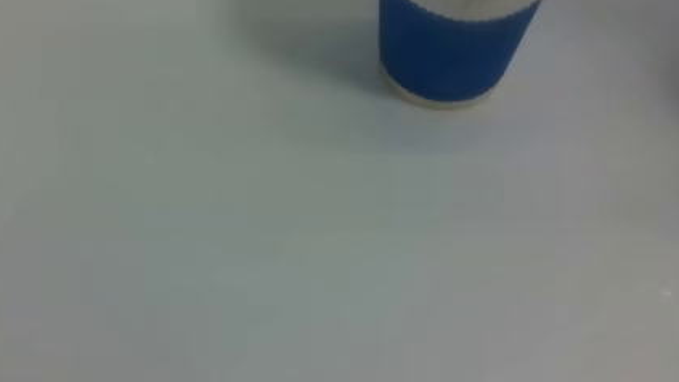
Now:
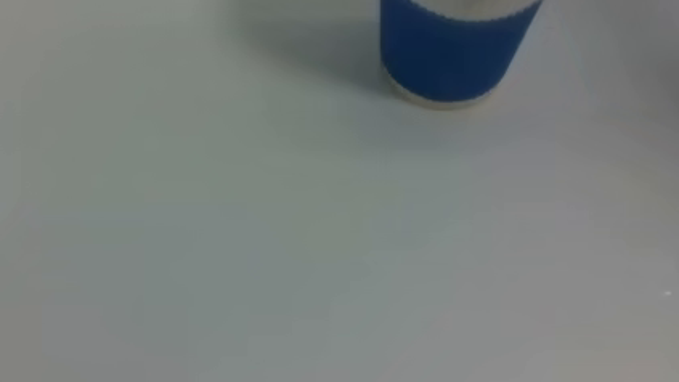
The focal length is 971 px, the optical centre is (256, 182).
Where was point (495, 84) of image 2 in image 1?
[494, 84]
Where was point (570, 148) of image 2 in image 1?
[570, 148]
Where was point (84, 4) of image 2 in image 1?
[84, 4]
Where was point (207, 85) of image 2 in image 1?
[207, 86]
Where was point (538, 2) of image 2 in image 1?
[537, 2]
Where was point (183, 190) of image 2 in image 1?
[183, 190]
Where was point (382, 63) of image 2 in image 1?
[381, 63]
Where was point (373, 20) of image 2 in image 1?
[372, 20]
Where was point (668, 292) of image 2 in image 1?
[668, 293]
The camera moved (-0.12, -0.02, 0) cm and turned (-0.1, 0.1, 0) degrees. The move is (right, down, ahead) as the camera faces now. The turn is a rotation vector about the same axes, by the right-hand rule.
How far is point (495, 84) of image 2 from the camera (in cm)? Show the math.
Match in image 1: (494, 84)
Lens distortion: small
With the camera's turn undone = (494, 84) rotated by (0.1, -0.1, 0) degrees = (492, 82)
Parallax in x = 492 − 495 = -3 px, too small to triangulate
Estimated depth ≈ 40.8 cm
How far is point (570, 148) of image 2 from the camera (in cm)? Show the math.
Match in image 1: (570, 148)
Lens distortion: small
With the camera's turn undone = (570, 148) rotated by (0.1, -0.1, 0) degrees = (568, 146)
Parallax in x = 568 − 570 = -2 px, too small to triangulate
Estimated depth ≈ 40.3 cm
